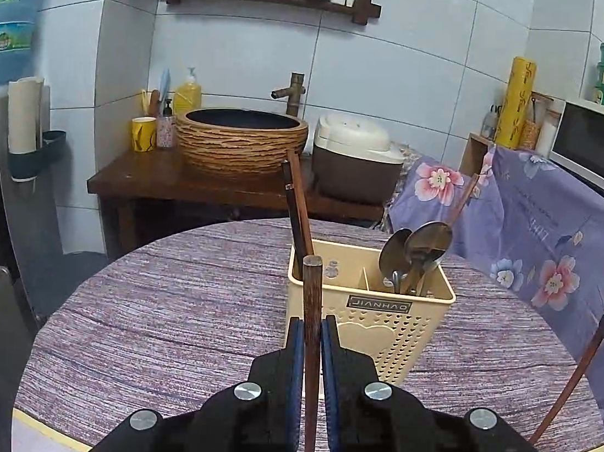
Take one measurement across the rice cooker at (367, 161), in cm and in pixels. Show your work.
Physical span ≈ 22.4 cm
Edge pixels: (312, 150), (400, 169)
Span in the image = √((400 - 312)² + (169 - 150)²) = 90 px
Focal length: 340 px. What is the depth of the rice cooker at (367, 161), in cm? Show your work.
Distance = focal length · physical span / span in the image = 340 · 22.4 / 90 = 84.6 cm
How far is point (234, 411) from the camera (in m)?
0.070
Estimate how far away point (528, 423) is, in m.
0.311
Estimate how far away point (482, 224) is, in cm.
90.2
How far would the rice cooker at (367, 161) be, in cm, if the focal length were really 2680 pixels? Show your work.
Distance = focal length · physical span / span in the image = 2680 · 22.4 / 90 = 667.0 cm
